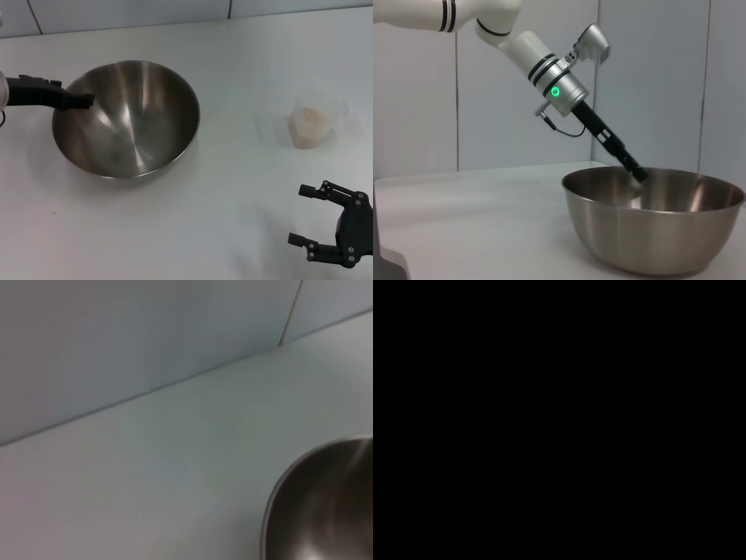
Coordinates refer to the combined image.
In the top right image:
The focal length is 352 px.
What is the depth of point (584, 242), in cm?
42.7
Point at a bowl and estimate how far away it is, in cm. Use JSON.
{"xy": [653, 234], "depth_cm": 36.0}
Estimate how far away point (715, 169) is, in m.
0.705
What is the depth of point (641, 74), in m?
0.856
